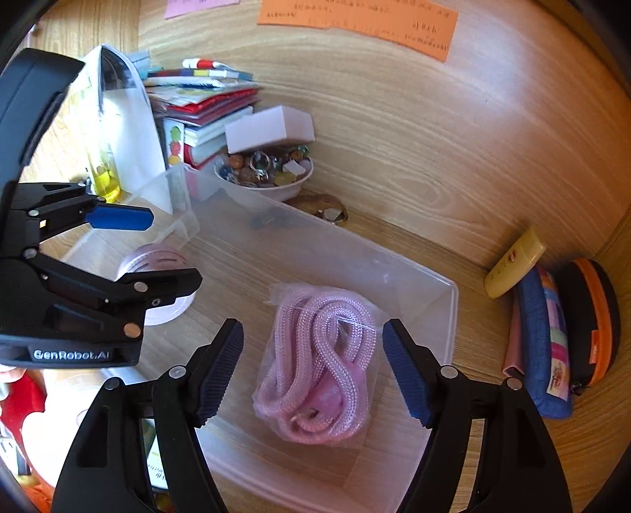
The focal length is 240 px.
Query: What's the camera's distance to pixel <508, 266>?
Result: 21.5cm
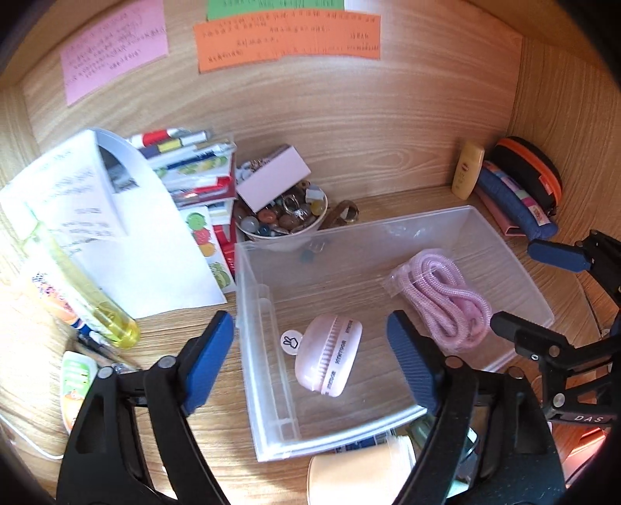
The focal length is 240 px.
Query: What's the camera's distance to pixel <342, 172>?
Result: 32.1cm
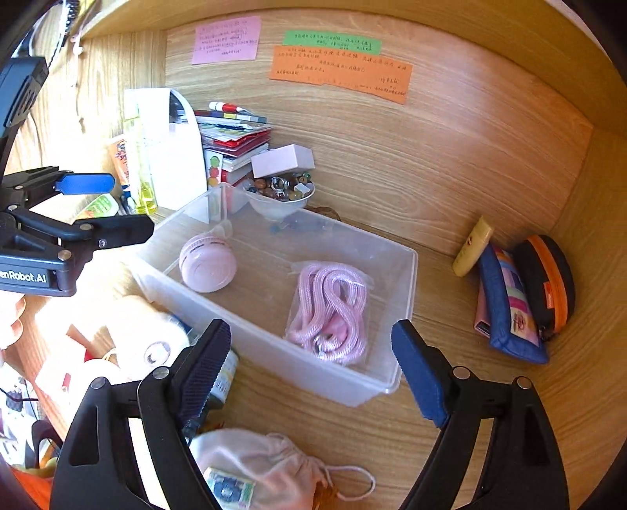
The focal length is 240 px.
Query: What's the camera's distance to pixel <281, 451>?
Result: 12.9cm
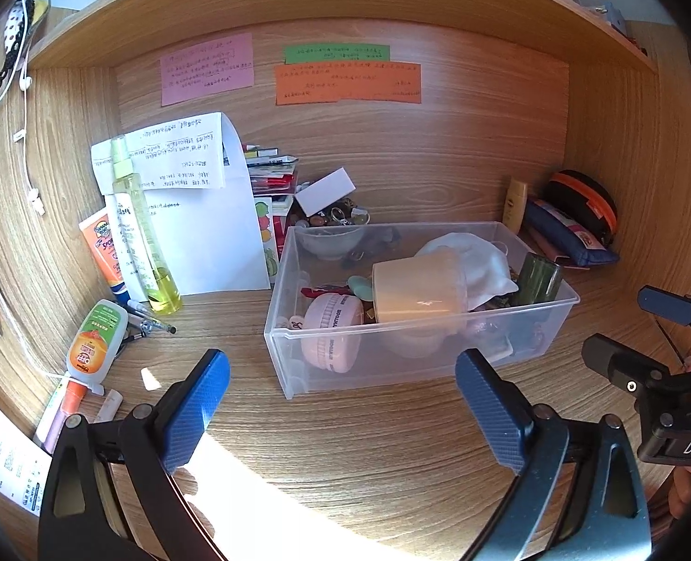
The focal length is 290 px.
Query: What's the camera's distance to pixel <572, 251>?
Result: 30.9cm
